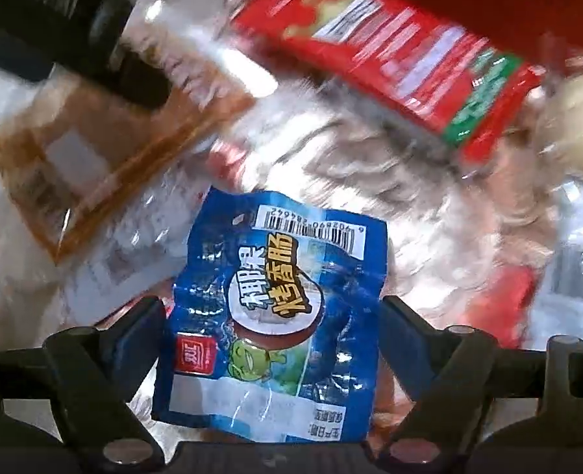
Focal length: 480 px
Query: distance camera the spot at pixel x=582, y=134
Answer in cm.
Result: Approximately 16.5 cm.
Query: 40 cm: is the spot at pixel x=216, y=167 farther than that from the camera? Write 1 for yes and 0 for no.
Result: 0
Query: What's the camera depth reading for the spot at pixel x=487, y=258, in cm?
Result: Approximately 18.7 cm.
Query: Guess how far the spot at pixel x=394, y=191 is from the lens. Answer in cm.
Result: Approximately 20.1 cm.
